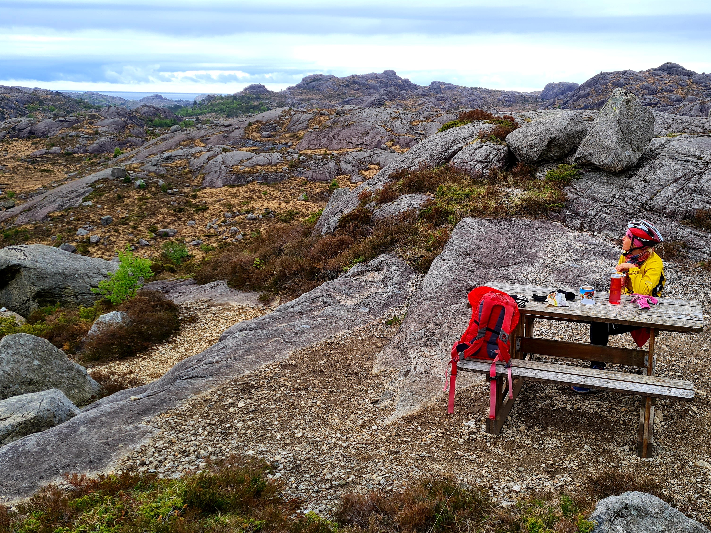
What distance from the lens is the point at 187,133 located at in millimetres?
59344

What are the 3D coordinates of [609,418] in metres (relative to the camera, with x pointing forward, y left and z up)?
(5.94, -3.62, -2.18)

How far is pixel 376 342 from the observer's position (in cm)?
927

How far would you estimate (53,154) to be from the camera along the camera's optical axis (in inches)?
2613

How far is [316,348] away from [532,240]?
771cm

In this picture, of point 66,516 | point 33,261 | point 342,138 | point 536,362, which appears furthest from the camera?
point 342,138

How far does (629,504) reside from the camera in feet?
12.5

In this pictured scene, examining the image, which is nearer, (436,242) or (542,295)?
(542,295)

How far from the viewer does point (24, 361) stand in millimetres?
9669

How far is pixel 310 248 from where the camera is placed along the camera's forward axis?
1590 cm

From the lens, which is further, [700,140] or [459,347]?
[700,140]

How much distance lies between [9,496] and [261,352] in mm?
4406

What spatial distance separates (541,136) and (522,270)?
788 centimetres

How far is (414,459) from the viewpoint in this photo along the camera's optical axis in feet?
18.6

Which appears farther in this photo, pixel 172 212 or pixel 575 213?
pixel 172 212

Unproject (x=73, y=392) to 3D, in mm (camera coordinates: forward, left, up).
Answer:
(9969, 6554, -2934)

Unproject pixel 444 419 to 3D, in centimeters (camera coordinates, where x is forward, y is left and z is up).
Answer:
(641, -136, -234)

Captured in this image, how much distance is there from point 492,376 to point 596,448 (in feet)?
5.45

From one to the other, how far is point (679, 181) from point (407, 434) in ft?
43.5

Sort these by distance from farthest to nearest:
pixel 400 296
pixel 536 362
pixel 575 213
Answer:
1. pixel 575 213
2. pixel 400 296
3. pixel 536 362

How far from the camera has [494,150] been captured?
17664 mm

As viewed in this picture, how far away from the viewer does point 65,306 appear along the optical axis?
17.9 meters

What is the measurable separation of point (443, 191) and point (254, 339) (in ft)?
31.2
